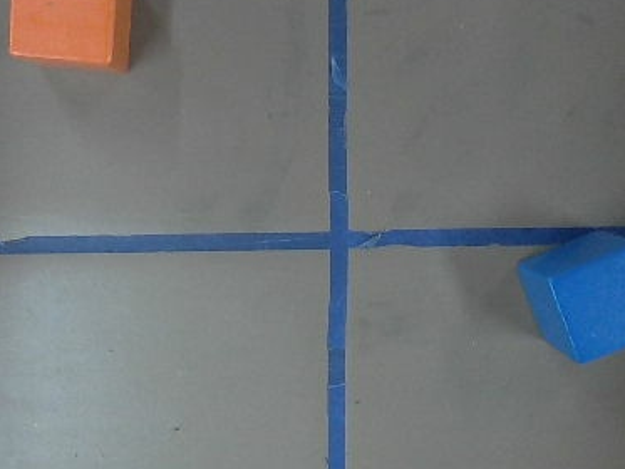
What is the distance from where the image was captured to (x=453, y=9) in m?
0.43

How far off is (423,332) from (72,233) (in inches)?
8.02

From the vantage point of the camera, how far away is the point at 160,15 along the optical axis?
41.5 cm

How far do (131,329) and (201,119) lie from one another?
123mm

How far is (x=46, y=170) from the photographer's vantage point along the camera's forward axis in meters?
0.42

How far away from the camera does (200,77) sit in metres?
0.42

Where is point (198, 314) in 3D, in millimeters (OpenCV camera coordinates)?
(-64, 45, 434)

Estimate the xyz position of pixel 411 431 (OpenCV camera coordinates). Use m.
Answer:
(0.057, 0.114, 0.450)

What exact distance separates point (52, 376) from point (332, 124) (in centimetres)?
21.2

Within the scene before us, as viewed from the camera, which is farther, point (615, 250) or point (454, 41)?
point (454, 41)

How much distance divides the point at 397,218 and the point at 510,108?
0.08m

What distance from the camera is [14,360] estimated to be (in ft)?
1.41

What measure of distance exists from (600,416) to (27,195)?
1.140 feet

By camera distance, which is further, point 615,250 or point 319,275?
point 319,275

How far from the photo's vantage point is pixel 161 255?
0.43 metres

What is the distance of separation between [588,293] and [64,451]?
11.77 inches

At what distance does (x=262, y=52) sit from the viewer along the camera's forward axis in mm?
421

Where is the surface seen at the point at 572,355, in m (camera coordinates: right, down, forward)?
(0.131, 0.062, 0.405)

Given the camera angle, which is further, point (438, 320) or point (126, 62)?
point (438, 320)

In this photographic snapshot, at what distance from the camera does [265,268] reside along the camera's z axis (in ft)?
1.42

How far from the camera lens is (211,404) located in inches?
17.34
